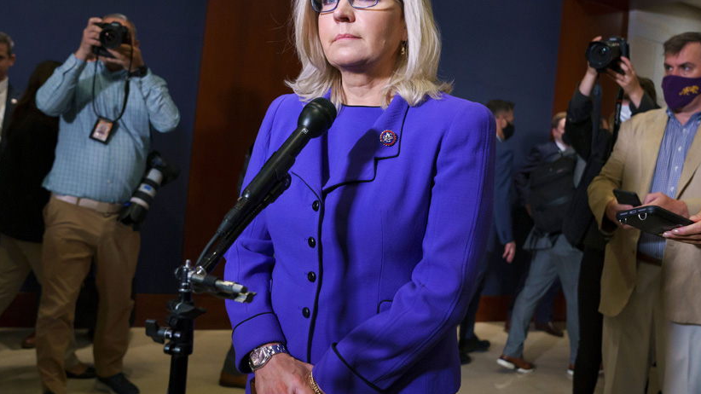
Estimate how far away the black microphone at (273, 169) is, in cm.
88.2
